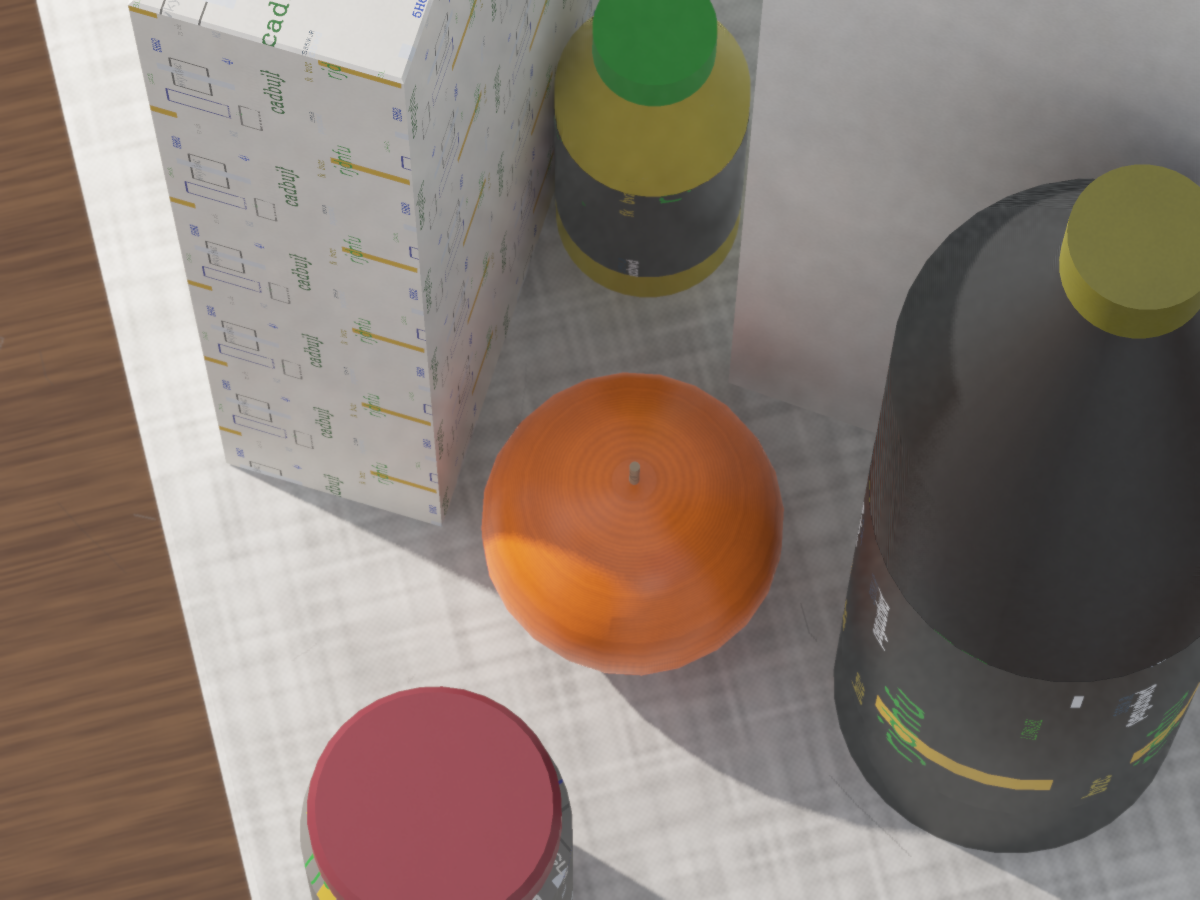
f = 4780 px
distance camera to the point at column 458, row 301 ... 112.9 cm
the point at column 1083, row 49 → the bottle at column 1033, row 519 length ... 9.7 cm
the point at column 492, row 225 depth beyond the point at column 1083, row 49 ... 17.3 cm
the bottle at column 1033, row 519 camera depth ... 97.1 cm
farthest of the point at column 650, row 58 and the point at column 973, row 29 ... the point at column 650, row 58
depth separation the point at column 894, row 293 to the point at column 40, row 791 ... 87.9 cm
